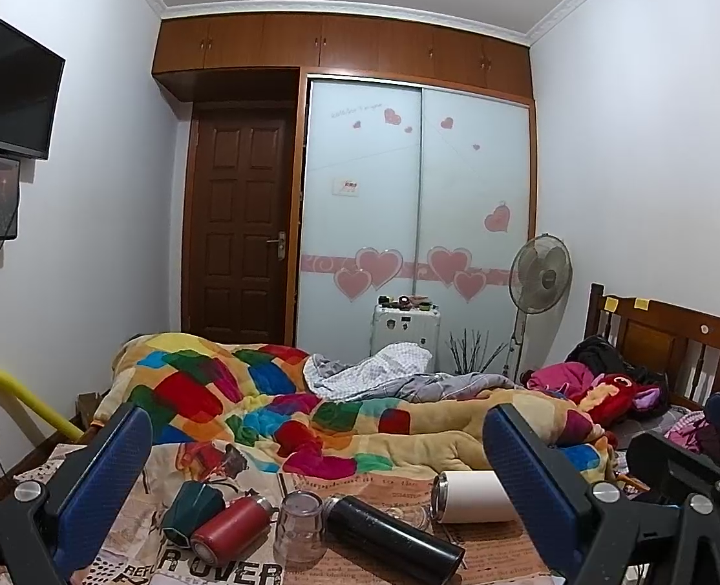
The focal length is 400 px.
[request] How far does the surface at x=379, y=17 sit from the surface at x=144, y=53?
(A) 6.17 meters
(B) 1.56 meters
(C) 0.78 meters
(D) 3.10 meters
[reply] B
[request] Work out how far the surface at x=204, y=44 is from the camera's viewpoint.
(A) 4.63 meters
(B) 22.08 meters
(C) 10.12 meters
(D) 2.12 meters
[reply] D
[request] Could you estimate how far the surface at x=103, y=372 is from the camera?
(A) 2.76 meters
(B) 1.27 meters
(C) 1.87 meters
[reply] C
[request] How far is the surface at x=128, y=97 from the surface at x=57, y=148?
(A) 2.13 meters
(B) 0.48 meters
(C) 0.78 meters
(D) 1.29 meters
[reply] C
[request] Range to the surface at x=144, y=53?
(A) 1.93 meters
(B) 3.64 meters
[reply] A
